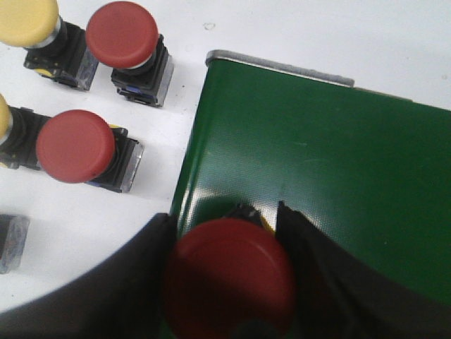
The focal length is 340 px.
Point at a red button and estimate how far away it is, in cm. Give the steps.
Location: (75, 144)
Endpoints: (36, 146), (115, 146)
Size in pixels = 115 - 36 = 79 px
Physical size ≈ 3.8 cm
Depth = focal length · physical size / size in pixels = 340 · 3.8 / 79 = 16.4 cm
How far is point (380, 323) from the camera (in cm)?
6.2
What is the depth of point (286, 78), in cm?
18.6
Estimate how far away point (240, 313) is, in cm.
9.5
